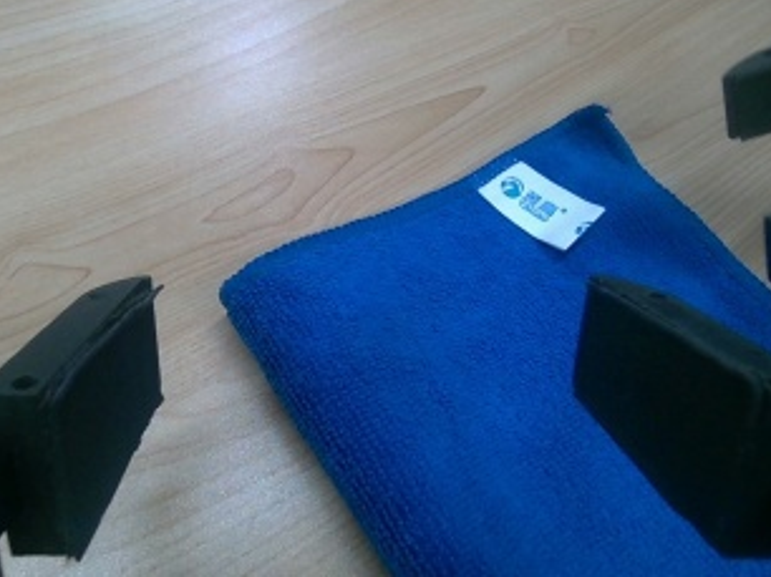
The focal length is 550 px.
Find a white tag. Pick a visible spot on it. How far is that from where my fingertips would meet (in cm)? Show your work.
Where the fingertips would meet: pixel (355, 310), depth ≈ 11.4 cm
White tag: pixel (545, 210), depth ≈ 17.9 cm
Ahead = object depth − fingertip depth = 17.9 − 11.4 = 6.5 cm
Right of the fingertips ≈ 6.8 cm
Down from the fingertips ≈ -2.9 cm
Distance = √(ahead² + right² + down²) = √(6.5² + 6.8² + (-2.9)²) = 9.8 cm
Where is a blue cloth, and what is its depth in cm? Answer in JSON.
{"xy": [406, 318], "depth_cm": 15.0}
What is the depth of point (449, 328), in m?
0.153
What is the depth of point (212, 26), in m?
0.228
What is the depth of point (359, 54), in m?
0.230
